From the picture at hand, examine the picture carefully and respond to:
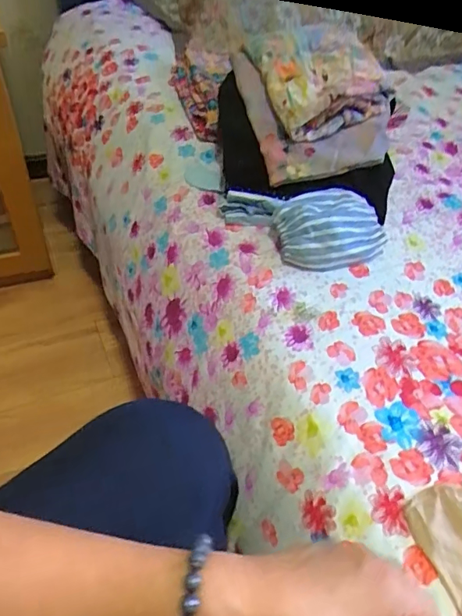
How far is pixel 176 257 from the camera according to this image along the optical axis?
0.623 m

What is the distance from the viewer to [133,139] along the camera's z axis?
75.0 cm

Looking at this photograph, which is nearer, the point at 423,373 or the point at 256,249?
the point at 423,373

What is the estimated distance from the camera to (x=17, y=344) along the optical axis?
102.9cm

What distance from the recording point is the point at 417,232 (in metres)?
0.616

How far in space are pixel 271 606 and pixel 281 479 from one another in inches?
8.24

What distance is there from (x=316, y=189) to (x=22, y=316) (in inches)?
29.59

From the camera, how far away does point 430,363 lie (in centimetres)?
49.2

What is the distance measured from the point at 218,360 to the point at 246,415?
0.072 metres

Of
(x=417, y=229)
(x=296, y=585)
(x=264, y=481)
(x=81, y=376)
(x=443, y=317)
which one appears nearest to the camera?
(x=296, y=585)

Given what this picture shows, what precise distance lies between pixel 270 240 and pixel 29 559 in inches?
16.51

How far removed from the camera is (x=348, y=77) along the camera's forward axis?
1.856ft

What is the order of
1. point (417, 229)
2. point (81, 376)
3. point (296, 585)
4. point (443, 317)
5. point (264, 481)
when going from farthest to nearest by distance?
point (81, 376)
point (417, 229)
point (443, 317)
point (264, 481)
point (296, 585)

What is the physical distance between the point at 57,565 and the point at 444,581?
11.22 inches

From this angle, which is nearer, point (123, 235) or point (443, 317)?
point (443, 317)

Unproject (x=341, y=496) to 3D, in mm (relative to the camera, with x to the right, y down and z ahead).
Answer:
(96, 163, 420)

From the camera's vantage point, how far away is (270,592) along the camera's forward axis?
0.857 feet

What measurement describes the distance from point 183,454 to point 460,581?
238 mm

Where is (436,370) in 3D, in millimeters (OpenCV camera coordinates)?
(206, 63, 487)

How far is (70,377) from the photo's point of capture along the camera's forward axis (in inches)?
40.02

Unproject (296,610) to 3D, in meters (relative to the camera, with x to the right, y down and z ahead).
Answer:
(0.034, 0.159, 0.256)

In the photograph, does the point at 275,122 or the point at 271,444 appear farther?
the point at 275,122

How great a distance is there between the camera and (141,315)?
68.4cm
